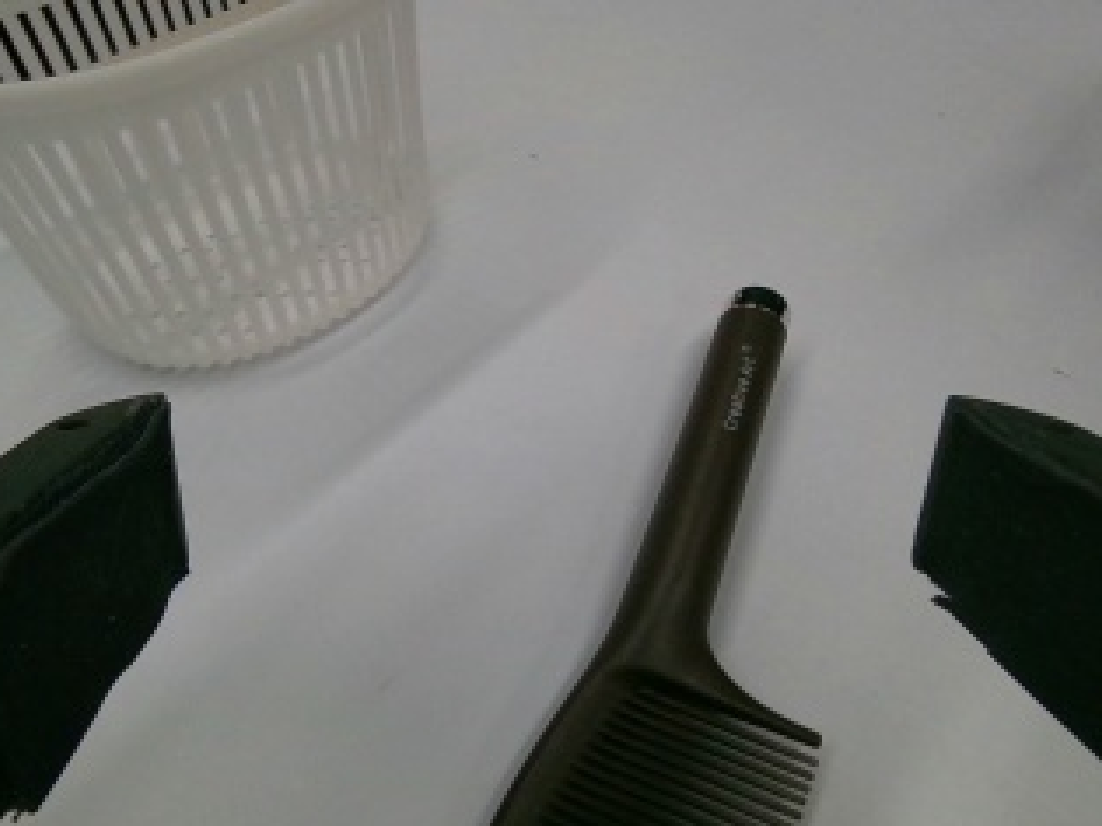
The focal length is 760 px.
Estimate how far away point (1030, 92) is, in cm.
32.3
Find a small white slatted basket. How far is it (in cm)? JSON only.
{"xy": [183, 134], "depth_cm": 17.1}
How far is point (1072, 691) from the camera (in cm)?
7.1
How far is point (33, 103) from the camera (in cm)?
15.6
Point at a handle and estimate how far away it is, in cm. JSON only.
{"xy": [662, 617], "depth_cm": 15.7}
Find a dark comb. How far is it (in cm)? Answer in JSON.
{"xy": [666, 761], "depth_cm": 14.3}
